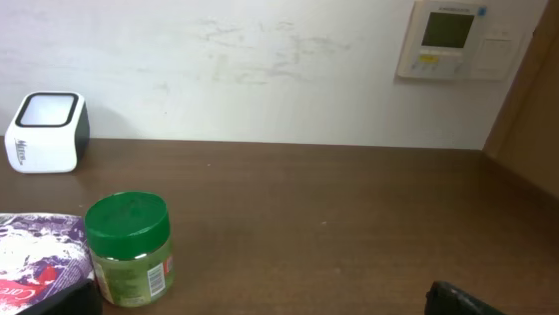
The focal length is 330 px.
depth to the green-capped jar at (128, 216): 10.5 in
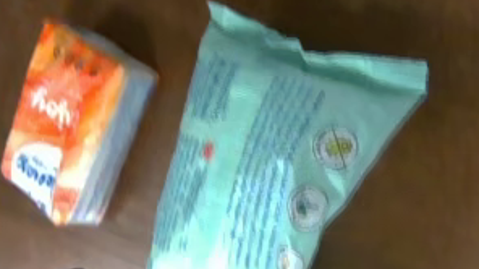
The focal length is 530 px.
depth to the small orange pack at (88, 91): 8.4 in
